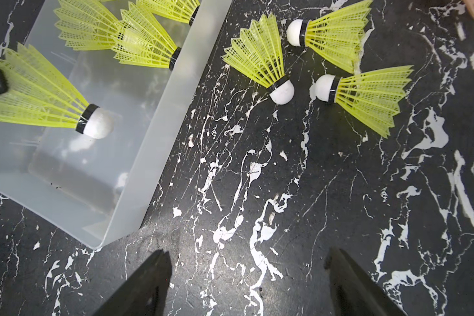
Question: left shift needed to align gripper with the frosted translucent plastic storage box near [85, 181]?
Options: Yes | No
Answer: Yes

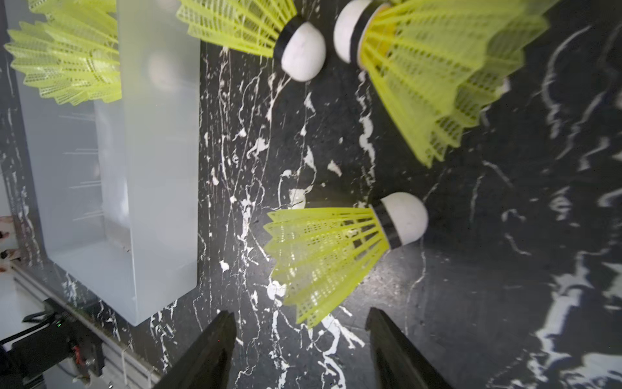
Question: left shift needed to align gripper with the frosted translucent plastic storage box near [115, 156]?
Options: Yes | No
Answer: Yes

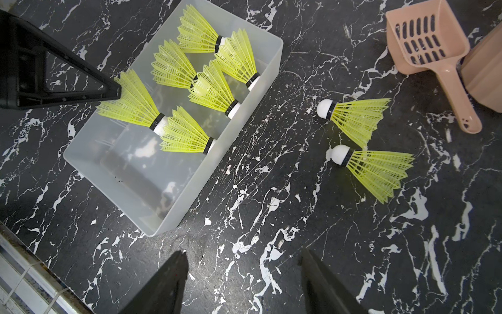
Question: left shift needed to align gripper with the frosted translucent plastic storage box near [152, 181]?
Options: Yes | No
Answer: Yes

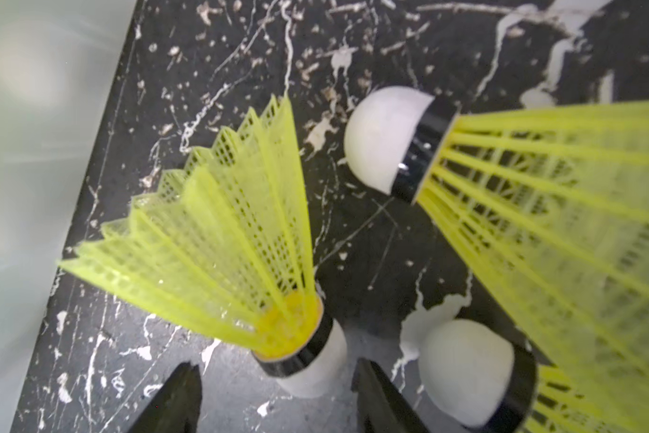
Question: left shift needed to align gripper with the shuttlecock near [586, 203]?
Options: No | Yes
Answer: No

